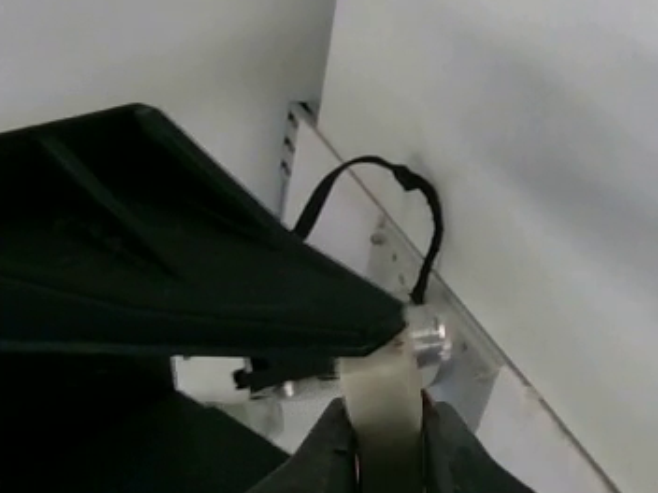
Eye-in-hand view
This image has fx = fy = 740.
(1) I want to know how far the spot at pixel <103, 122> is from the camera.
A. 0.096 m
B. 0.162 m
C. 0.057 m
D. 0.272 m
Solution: B
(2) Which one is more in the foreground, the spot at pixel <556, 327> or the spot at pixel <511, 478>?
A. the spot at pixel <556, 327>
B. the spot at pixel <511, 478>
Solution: B
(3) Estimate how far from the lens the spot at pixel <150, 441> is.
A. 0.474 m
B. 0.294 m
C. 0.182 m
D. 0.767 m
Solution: C
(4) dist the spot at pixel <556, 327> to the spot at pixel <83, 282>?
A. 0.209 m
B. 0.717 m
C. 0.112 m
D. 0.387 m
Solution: D
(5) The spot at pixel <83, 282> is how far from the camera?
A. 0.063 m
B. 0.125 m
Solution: B
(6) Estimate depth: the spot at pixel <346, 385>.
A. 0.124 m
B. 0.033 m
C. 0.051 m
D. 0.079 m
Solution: A
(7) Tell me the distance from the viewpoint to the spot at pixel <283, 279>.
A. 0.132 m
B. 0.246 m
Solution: A
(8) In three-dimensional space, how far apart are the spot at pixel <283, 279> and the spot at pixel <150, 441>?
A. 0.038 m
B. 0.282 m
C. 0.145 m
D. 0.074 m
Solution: D
